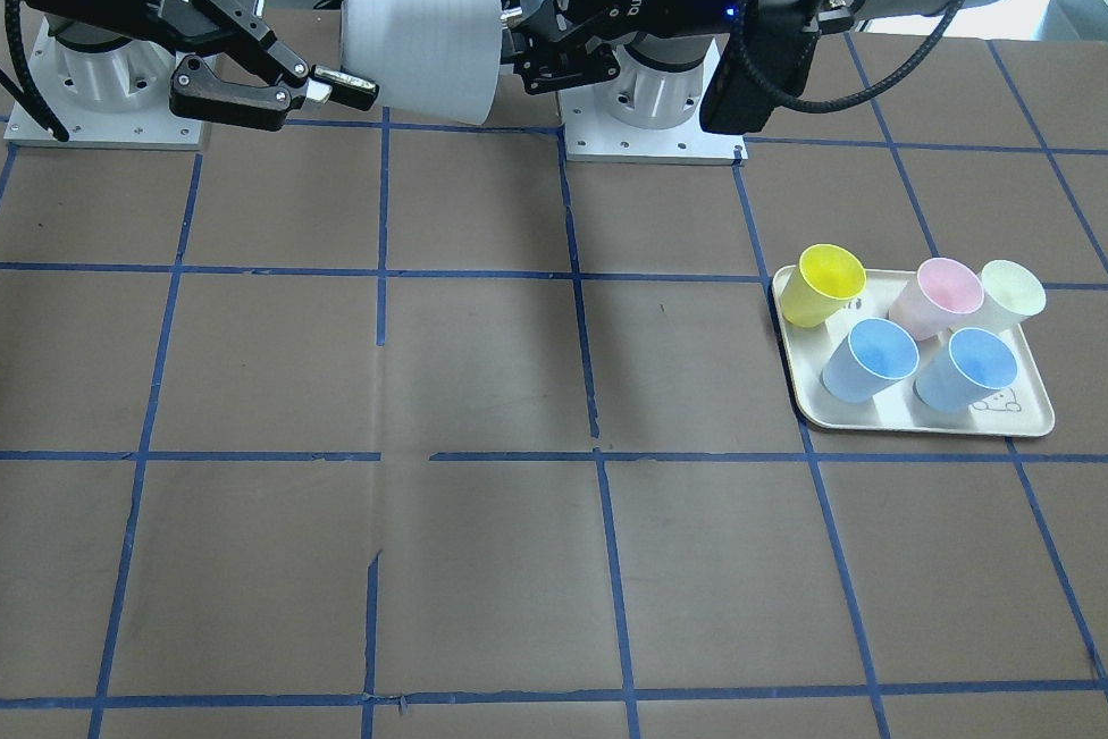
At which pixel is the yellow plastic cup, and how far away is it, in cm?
(824, 279), 94.5 cm
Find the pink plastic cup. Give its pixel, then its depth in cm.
(943, 291), 93.7 cm
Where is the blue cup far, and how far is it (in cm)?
(976, 364), 88.8 cm
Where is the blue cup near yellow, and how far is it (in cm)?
(875, 352), 89.3 cm
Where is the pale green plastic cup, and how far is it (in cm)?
(1012, 295), 92.9 cm
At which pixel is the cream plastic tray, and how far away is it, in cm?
(1020, 403), 91.2 cm
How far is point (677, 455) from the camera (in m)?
0.867
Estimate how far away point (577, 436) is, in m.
0.874
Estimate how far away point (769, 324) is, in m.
0.953
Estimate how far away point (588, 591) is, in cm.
79.2
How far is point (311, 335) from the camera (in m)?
0.920
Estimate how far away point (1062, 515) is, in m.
0.860
